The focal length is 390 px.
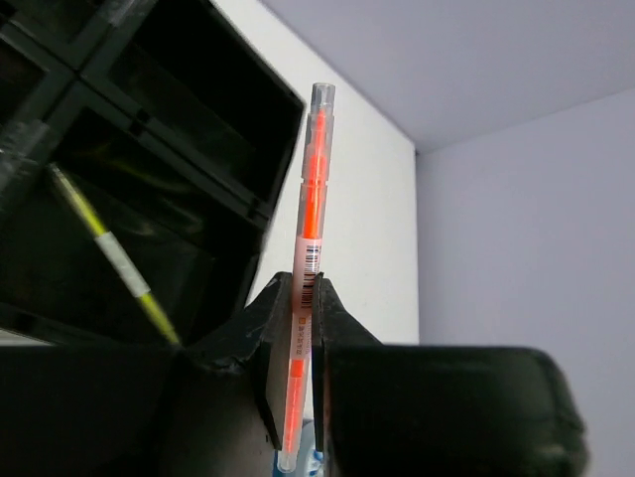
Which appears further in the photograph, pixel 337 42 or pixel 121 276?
pixel 337 42

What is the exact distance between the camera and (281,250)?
0.395m

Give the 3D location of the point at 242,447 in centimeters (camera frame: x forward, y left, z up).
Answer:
(6.3, 1.2, -3.3)

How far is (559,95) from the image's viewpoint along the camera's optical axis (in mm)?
554

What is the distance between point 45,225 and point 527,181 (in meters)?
0.608

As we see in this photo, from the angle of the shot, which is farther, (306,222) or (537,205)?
(537,205)

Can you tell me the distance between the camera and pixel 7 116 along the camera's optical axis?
0.172 metres

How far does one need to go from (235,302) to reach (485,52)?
439 millimetres

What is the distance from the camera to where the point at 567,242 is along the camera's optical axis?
53.5 cm

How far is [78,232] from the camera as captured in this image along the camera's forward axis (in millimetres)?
252

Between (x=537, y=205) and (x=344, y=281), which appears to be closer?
(x=344, y=281)

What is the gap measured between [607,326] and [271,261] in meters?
0.428

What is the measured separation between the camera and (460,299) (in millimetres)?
612

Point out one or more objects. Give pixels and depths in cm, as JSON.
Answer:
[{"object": "pink pen", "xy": [314, 189], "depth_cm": 13.8}]

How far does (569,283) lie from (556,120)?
0.249 m

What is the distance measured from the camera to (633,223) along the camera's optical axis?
49.0 centimetres

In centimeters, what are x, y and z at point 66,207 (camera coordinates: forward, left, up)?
(24.9, 16.2, 2.3)

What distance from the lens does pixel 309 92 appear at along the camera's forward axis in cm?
47.6
